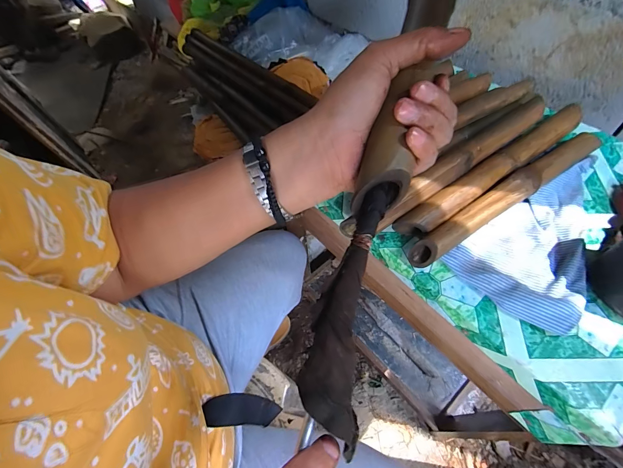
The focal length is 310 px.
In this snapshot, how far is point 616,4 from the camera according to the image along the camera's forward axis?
47.2cm

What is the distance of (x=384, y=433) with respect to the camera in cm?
80.6

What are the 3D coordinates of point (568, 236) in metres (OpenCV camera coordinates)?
(0.321, 0.003, 0.394)

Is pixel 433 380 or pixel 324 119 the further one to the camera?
pixel 433 380

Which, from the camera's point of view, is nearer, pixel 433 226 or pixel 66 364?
pixel 66 364

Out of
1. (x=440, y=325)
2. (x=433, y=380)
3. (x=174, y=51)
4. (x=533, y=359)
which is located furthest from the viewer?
(x=174, y=51)

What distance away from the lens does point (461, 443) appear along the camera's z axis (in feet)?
2.597

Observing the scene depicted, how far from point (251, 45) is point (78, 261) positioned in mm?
796

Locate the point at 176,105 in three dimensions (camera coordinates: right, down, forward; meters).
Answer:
(-0.622, -0.596, 1.457)

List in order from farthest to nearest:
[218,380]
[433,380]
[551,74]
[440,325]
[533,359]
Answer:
[433,380], [551,74], [440,325], [218,380], [533,359]

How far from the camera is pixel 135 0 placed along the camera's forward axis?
5.438ft

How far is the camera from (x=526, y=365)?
332 mm

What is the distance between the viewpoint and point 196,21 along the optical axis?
880 millimetres

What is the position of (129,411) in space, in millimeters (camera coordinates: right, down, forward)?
(-121, 118, 209)

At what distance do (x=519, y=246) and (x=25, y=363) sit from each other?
1.542 feet

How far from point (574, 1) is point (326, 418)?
71.0cm

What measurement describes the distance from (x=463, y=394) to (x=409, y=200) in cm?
65.0

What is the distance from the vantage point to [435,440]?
2.607 ft

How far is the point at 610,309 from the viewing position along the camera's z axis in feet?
1.163

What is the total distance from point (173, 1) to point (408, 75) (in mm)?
1042

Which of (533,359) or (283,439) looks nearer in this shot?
(533,359)

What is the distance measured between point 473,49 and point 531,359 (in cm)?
60.4

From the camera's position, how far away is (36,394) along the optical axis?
161mm
